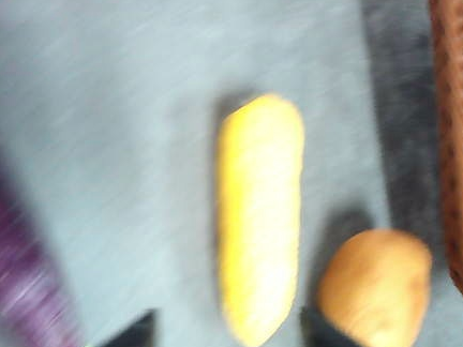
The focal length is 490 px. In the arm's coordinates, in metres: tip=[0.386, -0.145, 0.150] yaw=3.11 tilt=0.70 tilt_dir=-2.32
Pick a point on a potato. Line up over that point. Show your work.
Potato: at (373, 296)
Where the gripper would land: (103, 313)
Error right in the image ≈ 0.145 m
Error up in the image ≈ 0.009 m
Image right, in the arm's axes = (cos(yaw), sin(yaw)) = (cos(3.11), sin(3.11)) = (-1.000, 0.032)
Image up, in the arm's axes = (-sin(yaw), cos(yaw)) = (-0.032, -1.000)
Move = error right × image right + error up × image up = 0.145 × (-1.000, 0.032) + 0.009 × (-0.032, -1.000) = (-0.145, -0.004) m
Goal = tip + move = (0.386, -0.145) + (-0.145, -0.004) = (0.241, -0.149) m
Distance to move = √((-0.145)² + (-0.004)²) = 0.145 m
Lined up before moving (within 0.02 m)? 0.145 ≥ 0.02, so no
